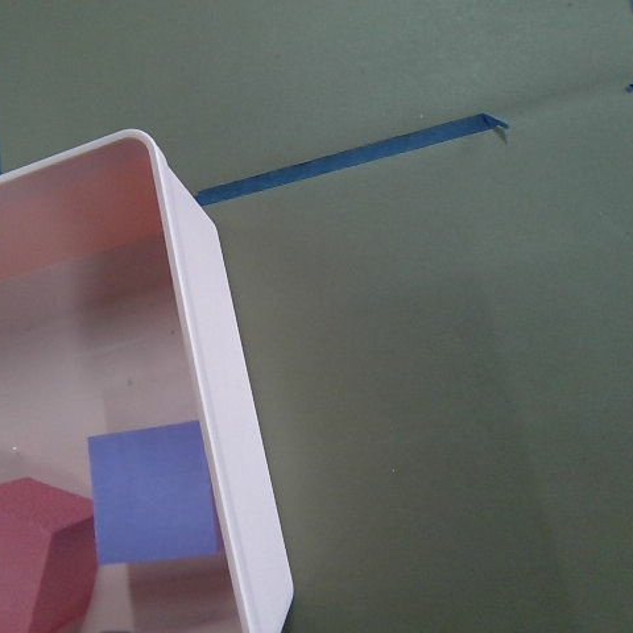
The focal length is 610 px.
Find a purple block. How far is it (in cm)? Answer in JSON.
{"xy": [152, 491], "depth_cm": 28.8}
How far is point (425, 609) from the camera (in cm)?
31.0
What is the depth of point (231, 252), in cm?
36.1
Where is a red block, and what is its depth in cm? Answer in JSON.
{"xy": [17, 563], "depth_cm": 29.9}
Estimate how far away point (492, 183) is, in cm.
32.9
